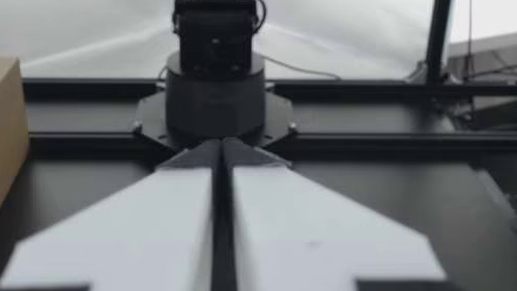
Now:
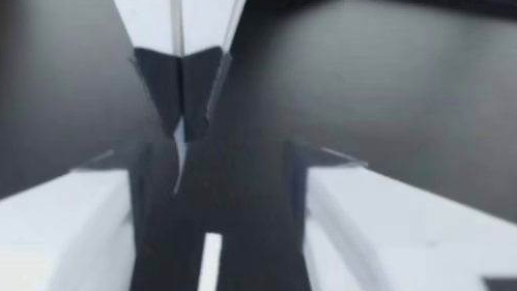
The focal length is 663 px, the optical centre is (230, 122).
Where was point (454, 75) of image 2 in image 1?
[390, 212]
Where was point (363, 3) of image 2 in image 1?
[309, 168]
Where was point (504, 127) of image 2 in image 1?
[435, 246]
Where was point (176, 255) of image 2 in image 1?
out of view
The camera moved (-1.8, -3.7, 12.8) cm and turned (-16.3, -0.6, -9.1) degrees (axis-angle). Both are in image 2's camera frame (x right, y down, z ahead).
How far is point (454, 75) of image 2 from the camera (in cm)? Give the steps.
In image 1: (390, 212)
Lens distortion: small
Corrected for the turn = (390, 212) rotated by (16.3, 0.6, 9.1) degrees = (396, 48)
Shift in x = 396 - 454 = -58 px
Pixels from centre = 396 - 230 = 166 px
Depth = (focal length * move right - pixels from centre * move ahead) / shift = (663 * (-1.8) - 166 * 12.8) / (-58) = (-1193.4 - 2124.8) / (-58) = -3318.2 / (-58) = 57.2 cm
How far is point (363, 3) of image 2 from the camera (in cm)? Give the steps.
In image 1: (309, 168)
Lens distortion: small
Corrected for the turn = (309, 168) rotated by (16.3, 0.6, 9.1) degrees = (324, -9)
Shift in x = 324 - 363 = -39 px
Pixels from centre = 324 - 230 = 94 px
Depth = (focal length * move right - pixels from centre * move ahead) / shift = (663 * (-1.8) - 94 * 12.8) / (-39) = (-1193.4 - 1203.2) / (-39) = -2396.6 / (-39) = 61.5 cm
